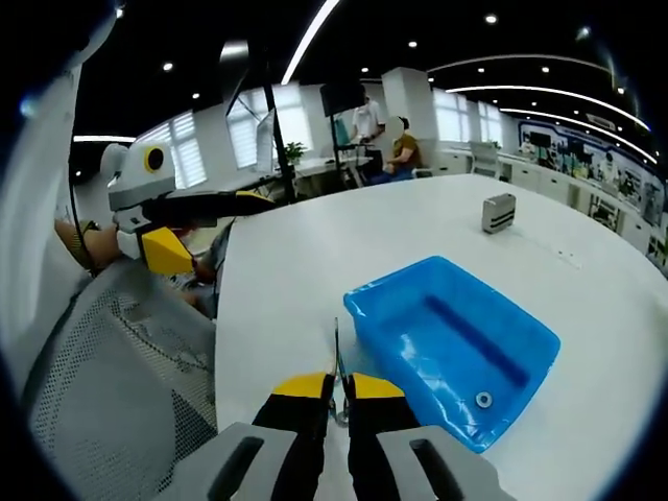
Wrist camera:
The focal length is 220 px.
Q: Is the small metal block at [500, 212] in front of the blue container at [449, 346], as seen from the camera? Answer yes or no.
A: No.
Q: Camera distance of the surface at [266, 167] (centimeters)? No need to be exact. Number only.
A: 73
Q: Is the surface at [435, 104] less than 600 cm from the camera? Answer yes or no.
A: Yes.
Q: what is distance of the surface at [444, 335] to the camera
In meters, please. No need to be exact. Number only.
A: 0.19
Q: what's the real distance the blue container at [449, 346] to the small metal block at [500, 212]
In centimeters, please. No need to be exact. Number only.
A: 33
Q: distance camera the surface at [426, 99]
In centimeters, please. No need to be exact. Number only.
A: 275
